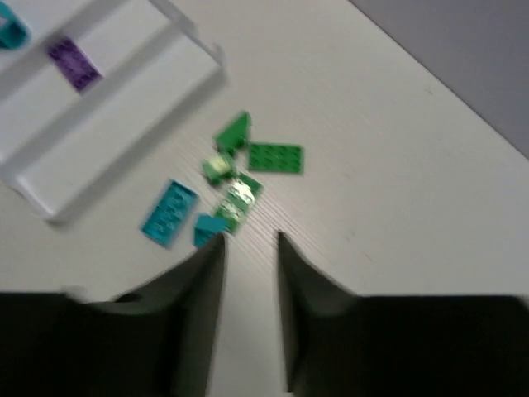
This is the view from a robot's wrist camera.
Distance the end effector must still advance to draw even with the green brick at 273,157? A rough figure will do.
approx. 19 centimetres
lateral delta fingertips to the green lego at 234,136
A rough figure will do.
left: 3 centimetres
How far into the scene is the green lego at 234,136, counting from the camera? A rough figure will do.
approx. 36 centimetres
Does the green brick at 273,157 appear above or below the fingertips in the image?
above
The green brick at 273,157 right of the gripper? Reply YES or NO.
YES
